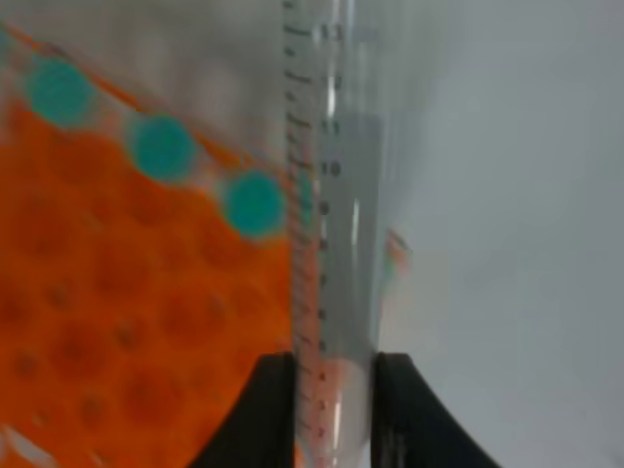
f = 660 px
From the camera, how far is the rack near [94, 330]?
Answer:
Approximately 29.3 cm.
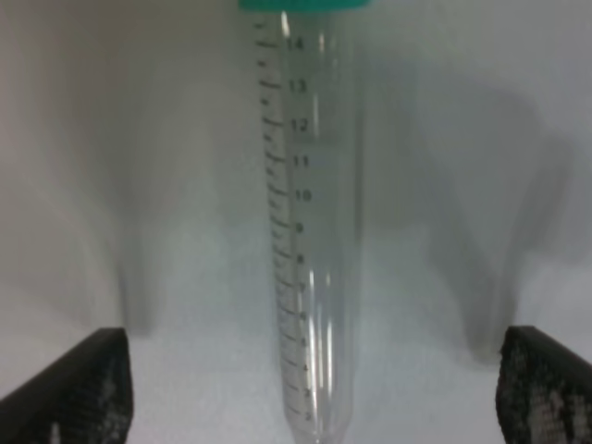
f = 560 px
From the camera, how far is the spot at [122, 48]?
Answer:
Approximately 10.6 cm.
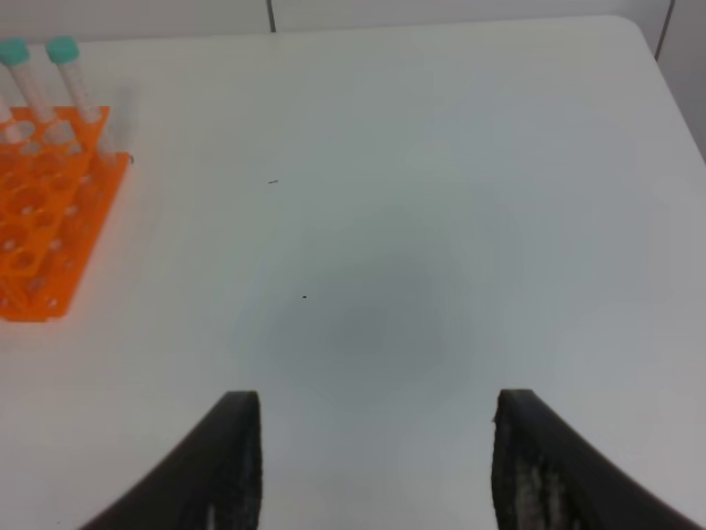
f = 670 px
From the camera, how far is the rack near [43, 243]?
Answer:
Approximately 43.8 cm.
